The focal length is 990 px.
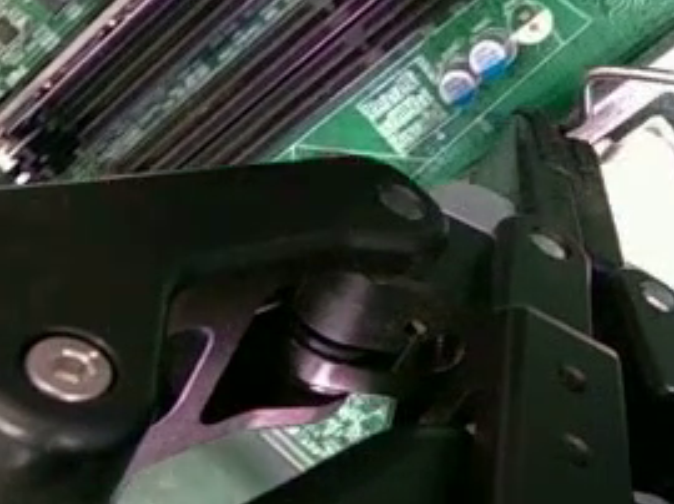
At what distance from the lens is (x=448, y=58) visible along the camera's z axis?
0.17 metres

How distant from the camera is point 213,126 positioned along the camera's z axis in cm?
17.5

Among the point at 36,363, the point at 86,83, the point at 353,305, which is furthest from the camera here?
the point at 86,83

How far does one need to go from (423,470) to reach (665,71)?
100mm

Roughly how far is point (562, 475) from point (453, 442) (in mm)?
11

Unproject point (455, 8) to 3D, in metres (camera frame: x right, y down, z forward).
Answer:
(0.020, -0.040, 0.161)

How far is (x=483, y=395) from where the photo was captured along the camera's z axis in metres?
0.09

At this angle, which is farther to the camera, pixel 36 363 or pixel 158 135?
pixel 158 135

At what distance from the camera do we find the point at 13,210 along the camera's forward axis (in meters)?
0.09

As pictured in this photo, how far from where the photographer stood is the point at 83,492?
0.08 m

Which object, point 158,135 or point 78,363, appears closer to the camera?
point 78,363

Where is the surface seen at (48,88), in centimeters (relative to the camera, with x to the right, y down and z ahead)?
(-4.7, -2.7, 16.9)

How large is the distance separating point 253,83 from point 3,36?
0.04 meters

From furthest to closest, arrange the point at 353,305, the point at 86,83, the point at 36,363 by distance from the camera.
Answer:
the point at 86,83 > the point at 353,305 > the point at 36,363

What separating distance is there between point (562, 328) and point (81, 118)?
0.345ft

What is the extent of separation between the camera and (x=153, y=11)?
162 mm

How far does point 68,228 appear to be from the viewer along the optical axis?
0.09 metres

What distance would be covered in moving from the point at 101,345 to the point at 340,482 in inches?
0.84

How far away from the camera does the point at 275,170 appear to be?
0.11 m

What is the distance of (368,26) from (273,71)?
18mm

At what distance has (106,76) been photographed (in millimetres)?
169

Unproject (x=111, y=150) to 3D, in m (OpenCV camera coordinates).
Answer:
(-0.040, -0.018, 0.182)
